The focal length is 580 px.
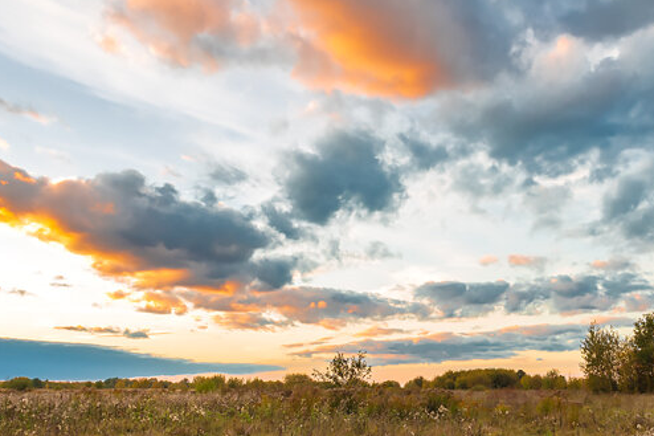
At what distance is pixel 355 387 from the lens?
18.5 metres

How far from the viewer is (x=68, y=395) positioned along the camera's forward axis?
24.4 meters

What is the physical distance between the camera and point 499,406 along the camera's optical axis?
59.2ft

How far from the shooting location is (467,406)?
17865 mm

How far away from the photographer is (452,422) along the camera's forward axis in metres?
13.9

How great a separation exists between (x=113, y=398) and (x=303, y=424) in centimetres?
1117

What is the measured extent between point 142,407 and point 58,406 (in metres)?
2.00

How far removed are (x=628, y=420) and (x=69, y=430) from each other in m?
12.6

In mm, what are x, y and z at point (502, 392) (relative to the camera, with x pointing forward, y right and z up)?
(26611, 8812, -8946)

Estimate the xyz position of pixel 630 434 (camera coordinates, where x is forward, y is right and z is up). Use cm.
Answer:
(1109, 663, -483)

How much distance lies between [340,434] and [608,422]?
7313mm

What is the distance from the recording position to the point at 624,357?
35793mm

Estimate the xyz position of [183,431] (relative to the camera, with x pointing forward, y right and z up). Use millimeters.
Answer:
(13327, -2889, -4881)

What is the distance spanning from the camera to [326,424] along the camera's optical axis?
1313 centimetres

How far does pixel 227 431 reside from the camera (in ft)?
42.1

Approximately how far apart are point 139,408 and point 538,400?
1359 cm

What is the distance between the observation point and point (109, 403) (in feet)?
60.6
